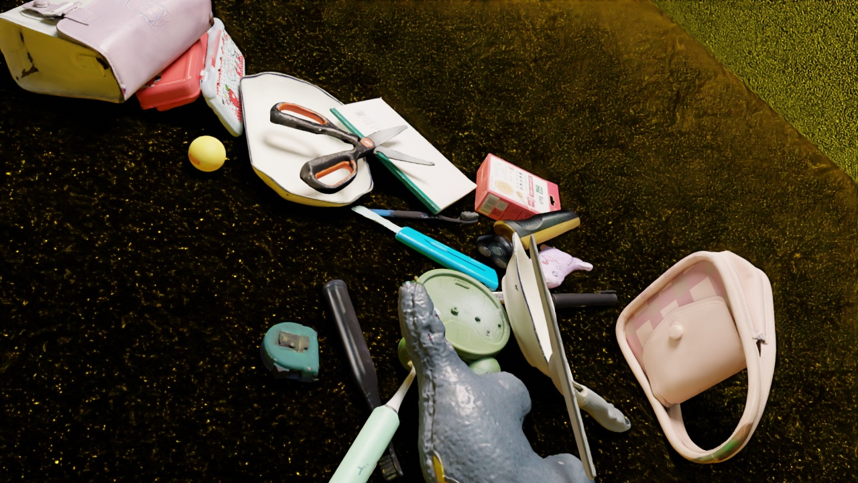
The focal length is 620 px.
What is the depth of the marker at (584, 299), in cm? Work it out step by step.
Edges: (552, 301), (617, 297)
Physical size parallel to the image plane ≈ 9.0 cm
Apparent size = sqrt((617 - 552)^2 + (301 - 297)^2) = 65 px
Distance = focal length * physical size / apparent size = 620 * 9.0 / 65 = 85.8 cm
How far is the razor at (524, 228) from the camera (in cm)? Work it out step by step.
Edges: (484, 256), (567, 209)
Physical size parallel to the image plane ≈ 13.3 cm
Apparent size = sqrt((567 - 484)^2 + (256 - 209)^2) = 95 px
Distance = focal length * physical size / apparent size = 620 * 13.3 / 95 = 86.8 cm
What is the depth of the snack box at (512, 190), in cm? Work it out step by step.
Edges: (477, 170), (560, 209)
Physical size parallel to the image plane ≈ 14.1 cm
Apparent size = sqrt((560 - 477)^2 + (209 - 170)^2) = 92 px
Distance = focal length * physical size / apparent size = 620 * 14.1 / 92 = 95.0 cm
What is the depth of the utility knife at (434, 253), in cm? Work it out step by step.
Edges: (352, 209), (498, 282)
Physical size parallel to the image plane ≈ 20.9 cm
Apparent size = sqrt((498 - 352)^2 + (282 - 209)^2) = 163 px
Distance = focal length * physical size / apparent size = 620 * 20.9 / 163 = 79.5 cm
